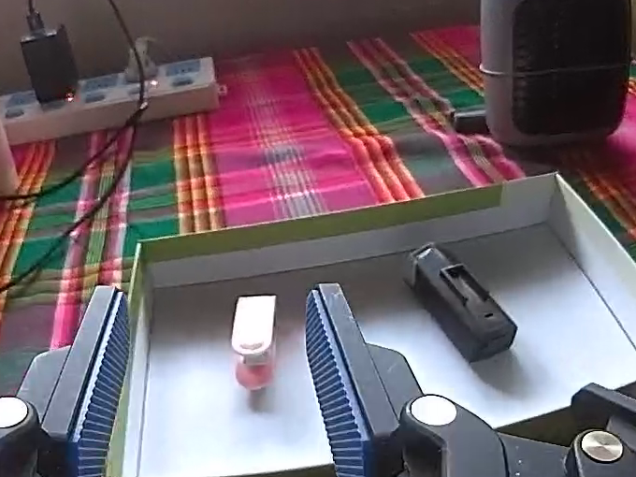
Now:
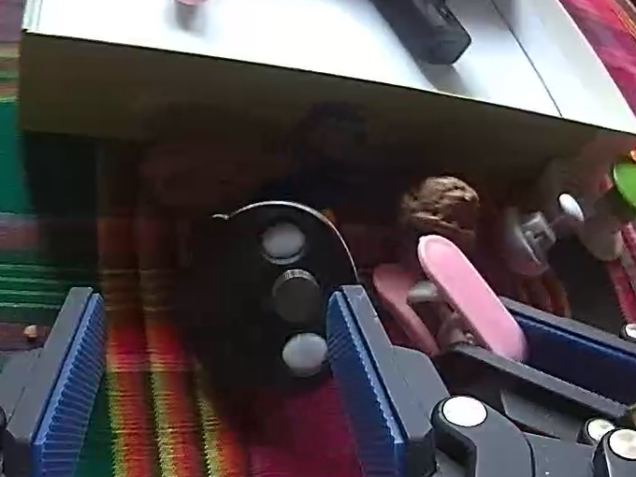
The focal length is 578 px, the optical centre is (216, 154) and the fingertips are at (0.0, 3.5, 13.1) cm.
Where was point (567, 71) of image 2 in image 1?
[627, 297]
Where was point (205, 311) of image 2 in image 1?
out of view
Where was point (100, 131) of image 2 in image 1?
out of view
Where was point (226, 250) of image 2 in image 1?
out of view
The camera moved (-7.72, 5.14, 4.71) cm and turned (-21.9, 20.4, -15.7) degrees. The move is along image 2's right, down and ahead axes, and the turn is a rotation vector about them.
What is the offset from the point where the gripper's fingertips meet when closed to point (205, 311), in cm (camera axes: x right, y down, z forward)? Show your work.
In image 1: out of view, so can't triangulate
Depth by eye: about 13.0 cm
Right of the camera = (x - centre x) * depth / focal length = (205 - 216) * 13.0 / 578 = -0.2 cm
Down from the camera = (y - centre y) * depth / focal length = (311 - 154) * 13.0 / 578 = 3.5 cm
From the fingertips = (right, down, depth) - fingertips = (-0.2, 3.5, 13.0) - (0.0, 3.5, 13.1) = (-0.2, 0.0, -0.1) cm
Would the fingertips close on that exact spot? yes
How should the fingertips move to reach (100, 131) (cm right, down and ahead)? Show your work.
In image 1: out of view, so can't triangulate
Depth by eye: about 15.5 cm
Right of the camera = (x - centre x) * depth / focal length = (100 - 216) * 15.5 / 578 = -3.1 cm
Down from the camera = (y - centre y) * depth / focal length = (131 - 154) * 15.5 / 578 = -0.6 cm
From the fingertips = (right, down, depth) - fingertips = (-3.1, -0.6, 15.5) - (0.0, 3.5, 13.1) = (-3.1, -4.1, 2.4) cm
Would the fingertips close on that exact spot? no
